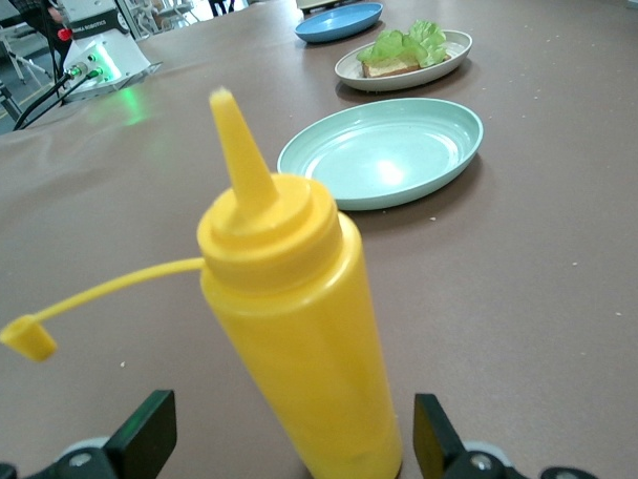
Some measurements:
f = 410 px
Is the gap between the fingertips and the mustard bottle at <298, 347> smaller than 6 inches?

yes

